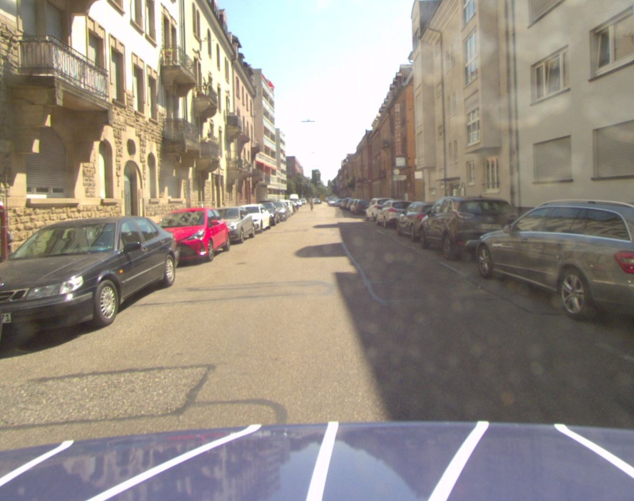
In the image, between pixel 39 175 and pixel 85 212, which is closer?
pixel 39 175

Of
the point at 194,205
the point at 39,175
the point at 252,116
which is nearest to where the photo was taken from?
the point at 39,175

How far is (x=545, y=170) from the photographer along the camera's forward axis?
14.7 meters

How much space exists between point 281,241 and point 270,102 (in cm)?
6054

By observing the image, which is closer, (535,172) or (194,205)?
(535,172)

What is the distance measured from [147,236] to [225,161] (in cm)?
2902

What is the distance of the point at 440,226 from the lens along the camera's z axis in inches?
438

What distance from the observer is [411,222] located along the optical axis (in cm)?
1523

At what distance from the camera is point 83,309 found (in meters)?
5.62

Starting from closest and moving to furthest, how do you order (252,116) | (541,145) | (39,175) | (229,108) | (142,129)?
1. (39,175)
2. (541,145)
3. (142,129)
4. (229,108)
5. (252,116)

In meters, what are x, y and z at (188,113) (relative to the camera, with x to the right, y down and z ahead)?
(-7.30, -7.78, 24.72)

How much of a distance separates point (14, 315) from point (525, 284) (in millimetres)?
6684

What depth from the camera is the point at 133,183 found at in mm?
17952

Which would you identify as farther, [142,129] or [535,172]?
[142,129]

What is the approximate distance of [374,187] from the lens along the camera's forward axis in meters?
74.7

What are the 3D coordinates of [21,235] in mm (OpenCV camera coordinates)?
(-7002, -403, 10793)

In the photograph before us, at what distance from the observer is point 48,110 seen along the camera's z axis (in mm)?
10328

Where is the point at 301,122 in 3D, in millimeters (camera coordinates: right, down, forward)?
(-1358, -11865, 39773)

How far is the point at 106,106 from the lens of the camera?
12894mm

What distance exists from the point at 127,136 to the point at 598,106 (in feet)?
52.1

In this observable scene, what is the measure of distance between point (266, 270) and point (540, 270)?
20.4ft

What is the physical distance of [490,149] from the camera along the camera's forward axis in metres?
17.9

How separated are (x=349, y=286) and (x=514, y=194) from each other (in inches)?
453
